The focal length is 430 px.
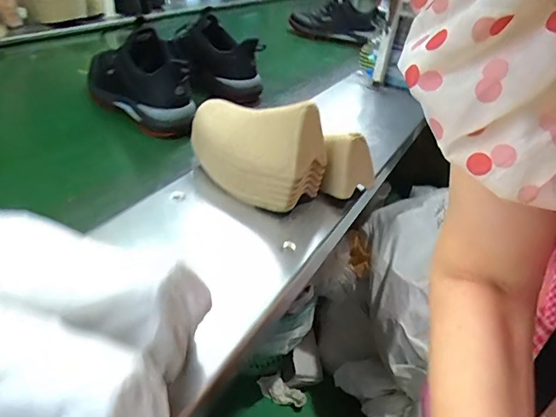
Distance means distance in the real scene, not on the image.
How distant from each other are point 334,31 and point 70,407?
54.35 inches

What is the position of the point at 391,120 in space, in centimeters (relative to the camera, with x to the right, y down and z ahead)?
(28.9, -22.4, 109.0)

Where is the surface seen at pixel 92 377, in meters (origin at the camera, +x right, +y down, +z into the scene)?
(-0.092, 0.084, 0.213)

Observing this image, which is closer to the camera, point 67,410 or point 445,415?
point 67,410

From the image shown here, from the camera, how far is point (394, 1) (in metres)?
0.96

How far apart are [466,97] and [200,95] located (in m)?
0.66

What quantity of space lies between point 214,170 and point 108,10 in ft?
2.73

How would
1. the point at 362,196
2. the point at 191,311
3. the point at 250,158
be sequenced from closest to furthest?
the point at 191,311 < the point at 250,158 < the point at 362,196

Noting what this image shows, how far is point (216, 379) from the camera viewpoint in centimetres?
36.5

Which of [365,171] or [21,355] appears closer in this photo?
[21,355]

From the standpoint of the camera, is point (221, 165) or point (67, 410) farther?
point (221, 165)

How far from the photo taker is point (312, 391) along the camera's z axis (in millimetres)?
1081

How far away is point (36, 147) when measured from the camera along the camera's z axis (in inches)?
47.44

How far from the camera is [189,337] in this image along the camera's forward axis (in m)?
0.32

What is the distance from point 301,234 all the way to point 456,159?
38.7 cm

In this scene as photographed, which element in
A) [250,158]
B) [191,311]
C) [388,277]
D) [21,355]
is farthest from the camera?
[388,277]

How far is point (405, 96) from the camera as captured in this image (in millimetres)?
1095

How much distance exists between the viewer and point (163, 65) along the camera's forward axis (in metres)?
0.72

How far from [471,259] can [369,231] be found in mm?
779

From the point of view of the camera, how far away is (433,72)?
0.20 metres

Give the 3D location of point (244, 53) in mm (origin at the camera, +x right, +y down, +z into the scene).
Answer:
(-66, -310, 856)

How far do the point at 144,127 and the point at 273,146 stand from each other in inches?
11.83

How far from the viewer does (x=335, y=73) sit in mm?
1092
